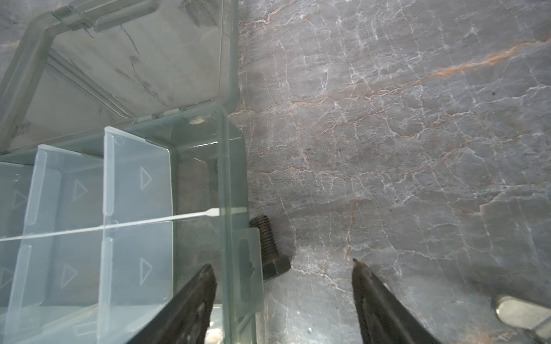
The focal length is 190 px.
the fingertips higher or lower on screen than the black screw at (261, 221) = lower
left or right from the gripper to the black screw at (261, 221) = left
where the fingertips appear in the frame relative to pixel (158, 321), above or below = above
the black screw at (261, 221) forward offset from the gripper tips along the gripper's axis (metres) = 0.054
